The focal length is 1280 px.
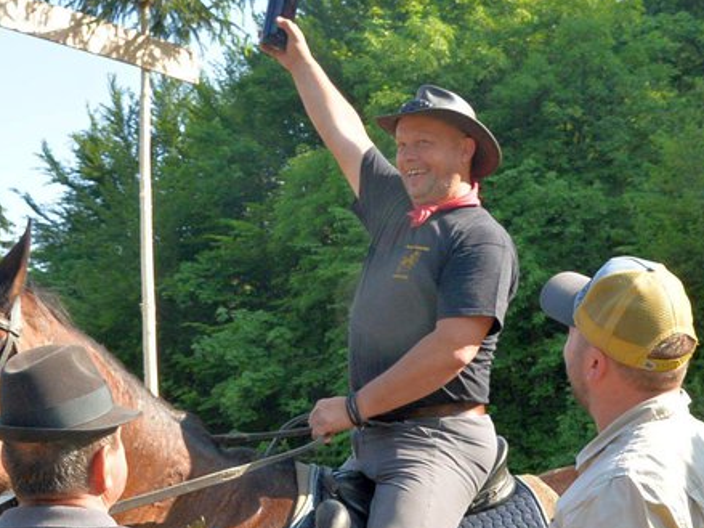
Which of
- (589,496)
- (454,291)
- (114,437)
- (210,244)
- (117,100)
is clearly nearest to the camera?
(589,496)

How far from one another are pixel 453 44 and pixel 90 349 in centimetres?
2445

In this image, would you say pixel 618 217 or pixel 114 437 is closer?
pixel 114 437

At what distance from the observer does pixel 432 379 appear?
381 centimetres

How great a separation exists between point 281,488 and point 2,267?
1.19m

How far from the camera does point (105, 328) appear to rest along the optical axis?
3139 centimetres

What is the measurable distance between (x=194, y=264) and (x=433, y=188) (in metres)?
27.1

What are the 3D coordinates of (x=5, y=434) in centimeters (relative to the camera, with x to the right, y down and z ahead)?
(-70, 34, 257)

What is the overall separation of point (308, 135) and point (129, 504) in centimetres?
2799

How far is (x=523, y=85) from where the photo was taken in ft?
89.8

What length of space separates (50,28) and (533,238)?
17.1 meters

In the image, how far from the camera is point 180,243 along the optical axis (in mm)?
32732

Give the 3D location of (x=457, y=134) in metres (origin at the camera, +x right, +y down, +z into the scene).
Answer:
(0.35, -0.43, 4.20)

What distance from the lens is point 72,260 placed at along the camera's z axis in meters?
35.1

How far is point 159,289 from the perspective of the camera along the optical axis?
104 feet

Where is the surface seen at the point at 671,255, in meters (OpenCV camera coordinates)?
(5.99, -0.15, 24.01)

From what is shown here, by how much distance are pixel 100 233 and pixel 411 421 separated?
103 ft

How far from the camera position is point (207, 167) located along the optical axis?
32137 mm

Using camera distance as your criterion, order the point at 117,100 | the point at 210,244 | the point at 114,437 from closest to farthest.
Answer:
the point at 114,437 < the point at 210,244 < the point at 117,100

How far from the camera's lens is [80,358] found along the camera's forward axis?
275cm

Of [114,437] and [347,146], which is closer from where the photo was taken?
[114,437]

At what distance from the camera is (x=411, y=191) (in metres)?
4.18

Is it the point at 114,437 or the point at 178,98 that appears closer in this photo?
the point at 114,437
